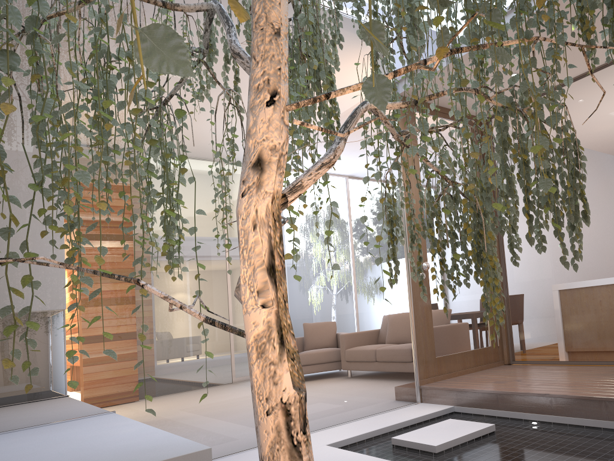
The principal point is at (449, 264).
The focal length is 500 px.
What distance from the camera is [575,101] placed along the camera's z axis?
435cm

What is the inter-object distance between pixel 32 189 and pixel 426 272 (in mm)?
3129

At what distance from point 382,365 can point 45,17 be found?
3034 millimetres

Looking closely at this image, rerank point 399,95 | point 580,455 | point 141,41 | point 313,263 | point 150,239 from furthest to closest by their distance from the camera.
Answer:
point 313,263, point 580,455, point 150,239, point 399,95, point 141,41

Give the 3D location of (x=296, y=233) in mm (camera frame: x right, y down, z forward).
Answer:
(-1069, -215, 3521)

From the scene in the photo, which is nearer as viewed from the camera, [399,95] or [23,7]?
[399,95]

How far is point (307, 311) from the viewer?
138 inches

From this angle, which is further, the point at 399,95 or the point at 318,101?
the point at 399,95

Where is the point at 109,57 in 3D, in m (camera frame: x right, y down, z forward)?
(-0.92, -0.55, 1.35)

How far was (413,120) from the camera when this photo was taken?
441 centimetres

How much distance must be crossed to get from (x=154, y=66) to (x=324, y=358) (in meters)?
3.27

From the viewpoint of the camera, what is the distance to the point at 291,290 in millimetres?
3446

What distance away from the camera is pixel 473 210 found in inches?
67.5

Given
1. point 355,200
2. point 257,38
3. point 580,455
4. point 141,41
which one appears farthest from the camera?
point 355,200

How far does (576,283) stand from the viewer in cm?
435

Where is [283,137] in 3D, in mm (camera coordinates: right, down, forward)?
(-324, -246, 972)

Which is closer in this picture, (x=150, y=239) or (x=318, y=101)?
(x=318, y=101)

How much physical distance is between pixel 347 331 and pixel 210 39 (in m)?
2.28

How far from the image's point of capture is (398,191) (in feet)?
13.8

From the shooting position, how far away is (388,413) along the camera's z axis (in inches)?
150

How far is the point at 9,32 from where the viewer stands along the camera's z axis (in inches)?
39.5

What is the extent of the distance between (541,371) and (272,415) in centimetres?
353

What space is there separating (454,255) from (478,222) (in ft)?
0.45
